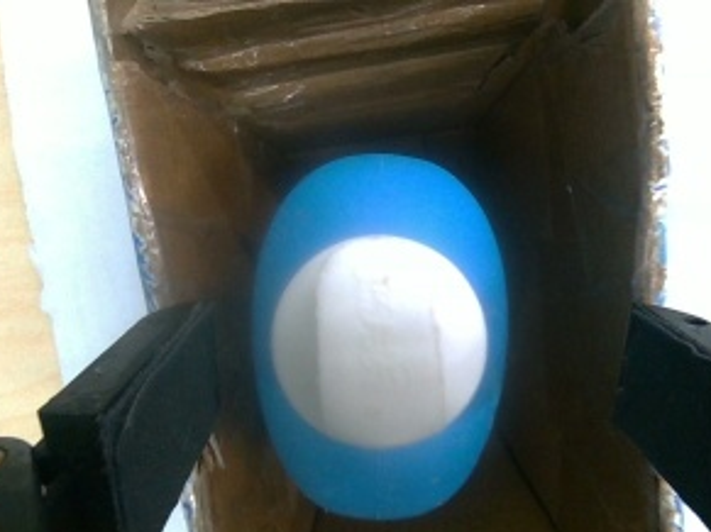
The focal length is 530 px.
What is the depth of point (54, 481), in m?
0.060
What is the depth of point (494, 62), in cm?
16.0
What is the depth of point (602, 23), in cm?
11.0
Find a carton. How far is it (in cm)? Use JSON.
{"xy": [499, 89], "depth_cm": 18.7}
